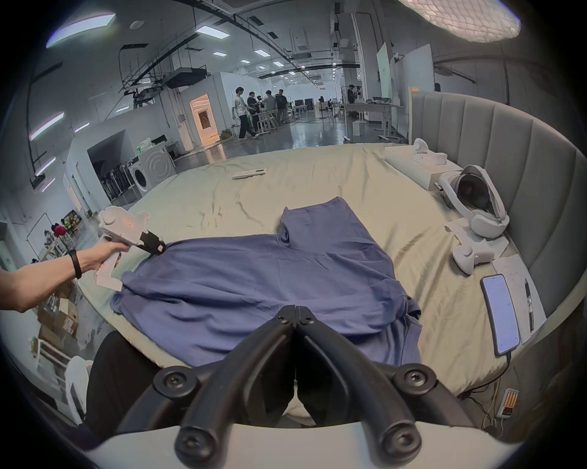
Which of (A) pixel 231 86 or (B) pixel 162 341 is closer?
(B) pixel 162 341

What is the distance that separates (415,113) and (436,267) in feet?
3.07

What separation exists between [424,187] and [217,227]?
0.66 m

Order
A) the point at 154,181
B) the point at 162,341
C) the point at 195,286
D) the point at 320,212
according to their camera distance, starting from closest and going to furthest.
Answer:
the point at 162,341, the point at 195,286, the point at 320,212, the point at 154,181

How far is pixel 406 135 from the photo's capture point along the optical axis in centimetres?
268.6

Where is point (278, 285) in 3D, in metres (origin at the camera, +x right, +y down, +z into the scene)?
(-0.026, 0.086, 0.286)

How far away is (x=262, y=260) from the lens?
338mm

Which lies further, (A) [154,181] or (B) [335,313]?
(A) [154,181]

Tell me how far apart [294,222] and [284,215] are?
0.129 feet

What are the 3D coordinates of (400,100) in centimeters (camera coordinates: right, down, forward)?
(214.4, -268.5, 235.4)

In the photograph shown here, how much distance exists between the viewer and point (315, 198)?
0.49m

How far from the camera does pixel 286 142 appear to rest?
343.4 centimetres

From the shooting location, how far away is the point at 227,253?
14.51 inches

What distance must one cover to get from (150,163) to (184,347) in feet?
9.73

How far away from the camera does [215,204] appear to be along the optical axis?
22.48 inches

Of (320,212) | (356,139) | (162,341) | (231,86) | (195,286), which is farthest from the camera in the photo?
(231,86)

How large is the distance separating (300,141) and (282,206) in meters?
3.42

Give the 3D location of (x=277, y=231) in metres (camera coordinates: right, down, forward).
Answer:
(-0.038, -0.008, 0.408)

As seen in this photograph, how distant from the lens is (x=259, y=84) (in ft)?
15.43

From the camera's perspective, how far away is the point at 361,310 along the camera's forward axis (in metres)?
0.23

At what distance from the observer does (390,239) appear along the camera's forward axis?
33.1 cm

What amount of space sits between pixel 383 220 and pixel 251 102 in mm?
6938
